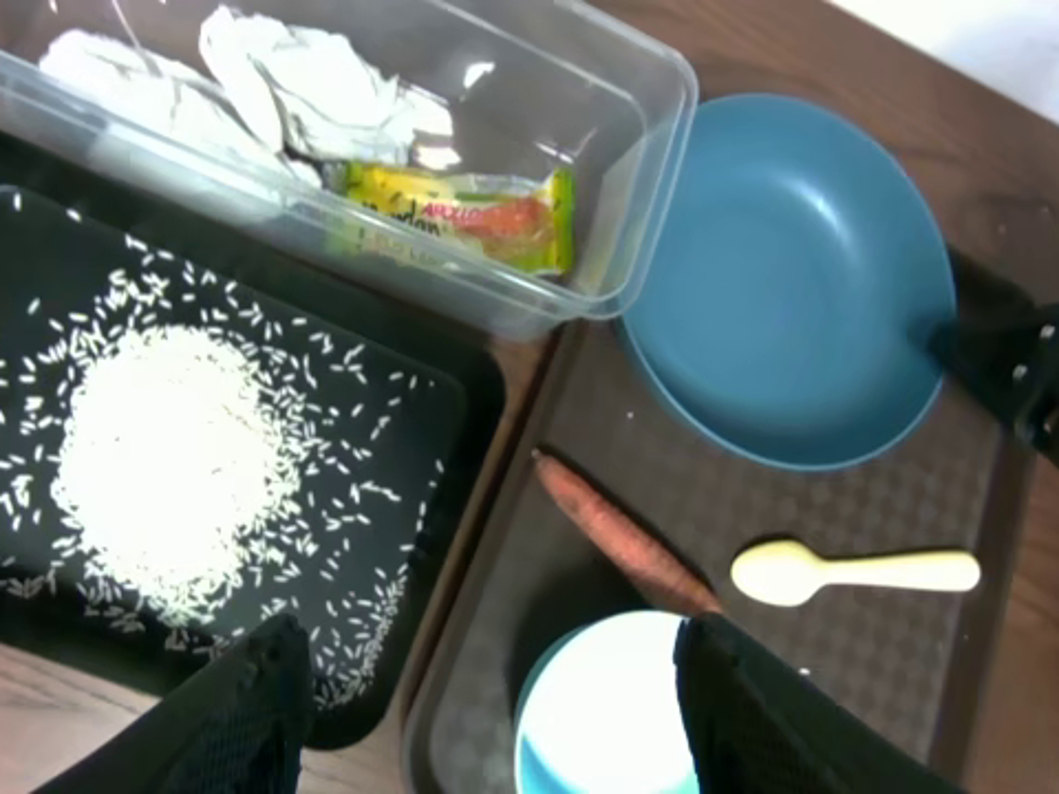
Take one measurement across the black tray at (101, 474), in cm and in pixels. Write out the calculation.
Actual size: about 20.2 cm
Opposite edges: (32, 652), (201, 219)
Apparent size = sqrt((201 - 32)^2 + (652 - 219)^2) = 465 px
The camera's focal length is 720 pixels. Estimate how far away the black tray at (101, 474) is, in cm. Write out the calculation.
Depth = focal length * actual size / apparent size = 720 * 20.2 / 465 = 31.3 cm
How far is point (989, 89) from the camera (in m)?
0.496
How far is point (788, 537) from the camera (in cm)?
40.0
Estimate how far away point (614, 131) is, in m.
0.361
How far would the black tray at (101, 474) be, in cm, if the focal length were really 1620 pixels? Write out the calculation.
Depth = focal length * actual size / apparent size = 1620 * 20.2 / 465 = 70.4 cm
